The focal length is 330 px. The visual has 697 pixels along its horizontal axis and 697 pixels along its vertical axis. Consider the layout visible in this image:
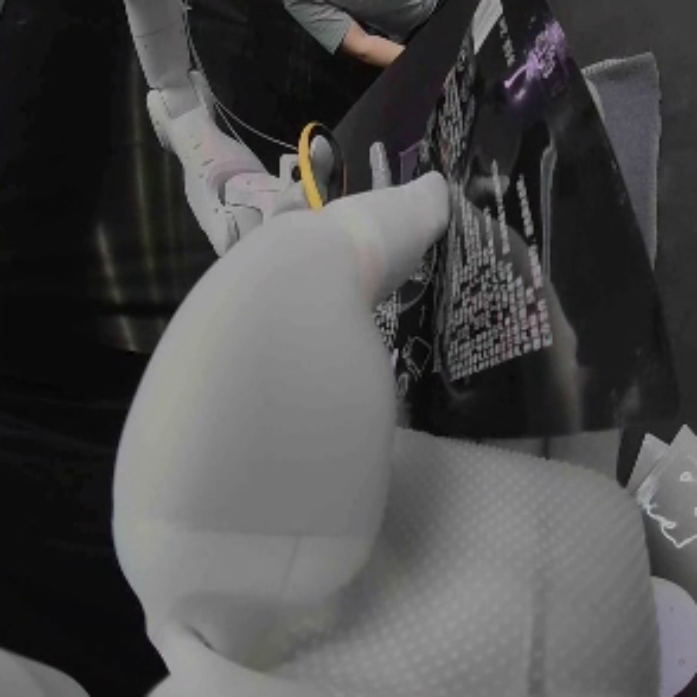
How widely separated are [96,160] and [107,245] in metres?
0.309

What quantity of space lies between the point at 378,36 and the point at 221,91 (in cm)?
71.4

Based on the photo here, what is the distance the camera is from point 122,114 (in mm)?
1044

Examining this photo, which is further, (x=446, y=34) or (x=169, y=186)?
(x=169, y=186)

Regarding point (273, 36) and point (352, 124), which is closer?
point (352, 124)

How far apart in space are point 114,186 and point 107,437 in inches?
33.55

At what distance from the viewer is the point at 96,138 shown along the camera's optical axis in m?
1.018

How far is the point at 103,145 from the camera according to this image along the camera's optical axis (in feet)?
3.416

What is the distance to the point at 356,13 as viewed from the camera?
757 millimetres

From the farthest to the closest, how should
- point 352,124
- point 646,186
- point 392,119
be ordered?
point 352,124, point 392,119, point 646,186

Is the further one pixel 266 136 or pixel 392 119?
pixel 266 136

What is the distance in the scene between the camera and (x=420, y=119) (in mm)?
368

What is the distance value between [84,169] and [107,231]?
0.251 metres

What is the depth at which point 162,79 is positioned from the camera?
39.5 centimetres

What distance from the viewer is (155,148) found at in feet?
3.720

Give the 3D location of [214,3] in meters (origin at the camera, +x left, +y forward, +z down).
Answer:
(0.646, 1.027, -1.222)

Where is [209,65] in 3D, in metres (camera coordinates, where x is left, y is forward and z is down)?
(0.610, 1.054, -0.927)

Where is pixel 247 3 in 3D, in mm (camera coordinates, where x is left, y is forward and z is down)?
(506, 1094, -1270)

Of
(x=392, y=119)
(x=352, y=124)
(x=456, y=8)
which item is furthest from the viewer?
(x=352, y=124)

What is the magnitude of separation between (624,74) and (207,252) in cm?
146.3

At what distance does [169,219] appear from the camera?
48.77 inches

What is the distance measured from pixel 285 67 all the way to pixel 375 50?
636 mm

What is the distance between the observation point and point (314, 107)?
1269 mm
